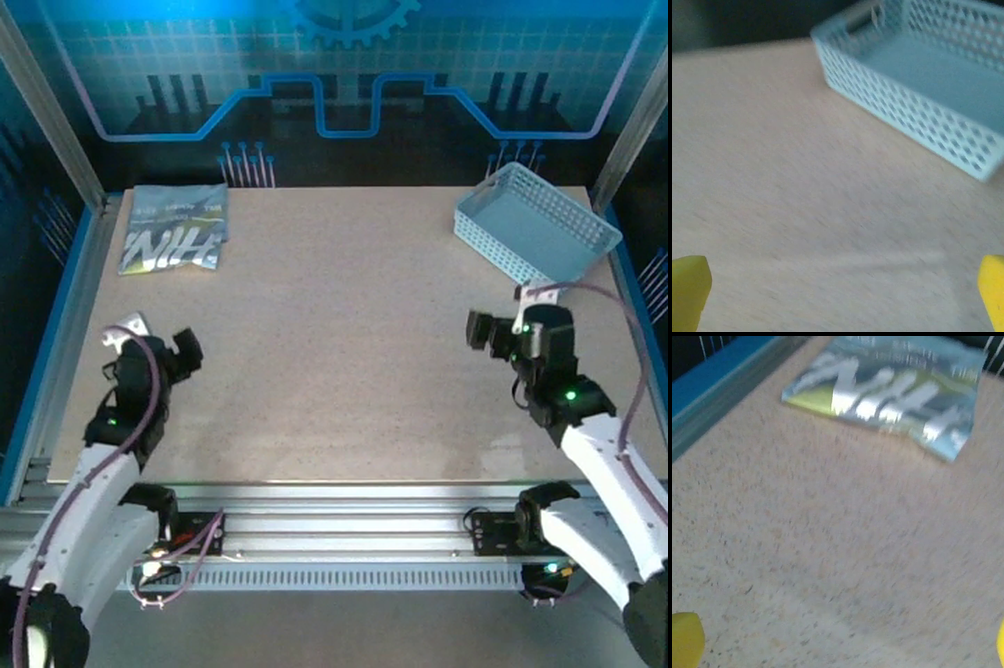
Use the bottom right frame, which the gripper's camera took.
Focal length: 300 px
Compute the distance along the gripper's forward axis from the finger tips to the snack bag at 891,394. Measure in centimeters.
31.1 cm
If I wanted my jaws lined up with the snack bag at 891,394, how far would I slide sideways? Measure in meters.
right: 0.047 m
